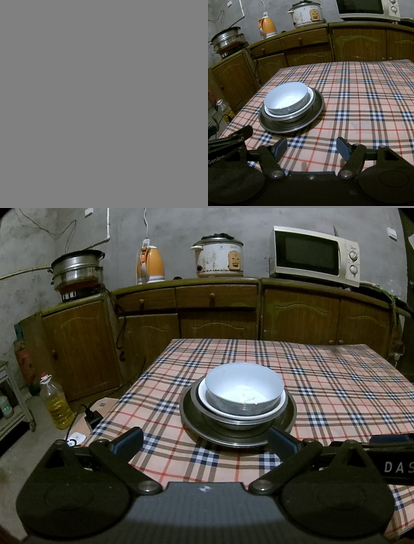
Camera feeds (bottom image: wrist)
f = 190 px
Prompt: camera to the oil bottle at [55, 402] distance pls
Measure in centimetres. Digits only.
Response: 86.4

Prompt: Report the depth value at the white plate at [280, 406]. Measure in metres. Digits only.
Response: 0.288

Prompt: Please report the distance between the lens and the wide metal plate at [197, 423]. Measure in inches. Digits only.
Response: 12.0

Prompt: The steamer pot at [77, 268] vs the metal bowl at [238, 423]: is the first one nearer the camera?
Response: Nope.

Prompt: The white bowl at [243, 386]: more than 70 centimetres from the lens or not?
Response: Nope.

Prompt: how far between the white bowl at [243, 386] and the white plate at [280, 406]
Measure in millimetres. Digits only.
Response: 87

